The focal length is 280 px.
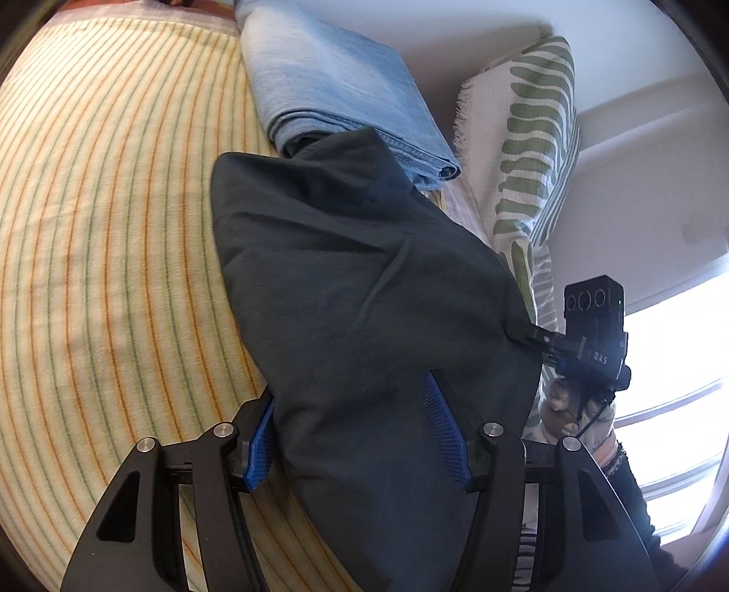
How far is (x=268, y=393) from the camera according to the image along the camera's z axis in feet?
0.32

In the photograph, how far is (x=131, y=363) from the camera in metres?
0.08

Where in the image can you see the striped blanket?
[110, 237]

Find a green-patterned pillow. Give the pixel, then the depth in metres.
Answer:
(533, 137), 0.405 metres

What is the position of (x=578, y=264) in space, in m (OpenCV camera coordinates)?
(1.015, -0.171, 1.009)

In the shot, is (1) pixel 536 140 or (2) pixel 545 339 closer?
(2) pixel 545 339

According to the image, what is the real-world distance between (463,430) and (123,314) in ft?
0.41

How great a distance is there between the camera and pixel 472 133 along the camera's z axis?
0.45 m

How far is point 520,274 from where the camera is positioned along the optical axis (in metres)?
0.47

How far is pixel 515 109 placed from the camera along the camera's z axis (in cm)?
40.0

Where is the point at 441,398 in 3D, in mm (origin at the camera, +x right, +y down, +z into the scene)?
(28, 34, 90)

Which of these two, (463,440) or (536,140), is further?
(536,140)

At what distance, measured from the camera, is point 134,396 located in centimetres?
7.3

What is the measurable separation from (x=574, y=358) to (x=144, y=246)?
281 mm

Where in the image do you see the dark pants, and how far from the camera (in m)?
[365, 292], 0.134 m

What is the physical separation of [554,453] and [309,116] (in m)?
0.20

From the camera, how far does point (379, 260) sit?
147mm

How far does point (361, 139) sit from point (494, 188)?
454 millimetres

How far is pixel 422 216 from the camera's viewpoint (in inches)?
7.52

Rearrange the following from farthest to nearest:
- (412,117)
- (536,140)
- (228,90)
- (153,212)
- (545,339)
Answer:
(536,140) > (412,117) > (545,339) > (228,90) > (153,212)
